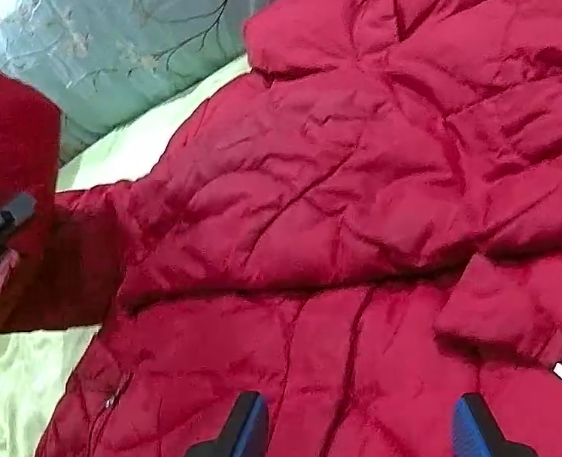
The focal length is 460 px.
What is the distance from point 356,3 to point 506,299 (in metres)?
0.30

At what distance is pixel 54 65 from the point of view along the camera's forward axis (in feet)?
2.01

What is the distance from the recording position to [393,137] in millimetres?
252

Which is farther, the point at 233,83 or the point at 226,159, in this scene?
the point at 233,83

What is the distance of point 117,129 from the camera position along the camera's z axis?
683 millimetres

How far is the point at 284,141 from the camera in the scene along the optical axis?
0.926ft

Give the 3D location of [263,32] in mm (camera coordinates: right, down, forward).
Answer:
(-21, -181, 402)

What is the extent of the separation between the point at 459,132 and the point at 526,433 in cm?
16.7

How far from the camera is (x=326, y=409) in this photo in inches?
7.44

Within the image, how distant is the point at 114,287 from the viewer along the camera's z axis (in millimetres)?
361

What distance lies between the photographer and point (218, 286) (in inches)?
11.04

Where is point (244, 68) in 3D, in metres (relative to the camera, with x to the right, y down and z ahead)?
(-0.043, -0.176, 0.491)

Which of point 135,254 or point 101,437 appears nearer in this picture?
point 101,437

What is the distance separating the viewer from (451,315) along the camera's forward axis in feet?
0.57

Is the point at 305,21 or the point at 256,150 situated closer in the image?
the point at 256,150

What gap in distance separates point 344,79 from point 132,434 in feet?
0.86

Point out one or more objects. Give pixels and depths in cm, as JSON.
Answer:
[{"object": "red quilted puffer jacket", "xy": [459, 309], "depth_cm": 17.1}]

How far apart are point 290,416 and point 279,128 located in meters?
0.18
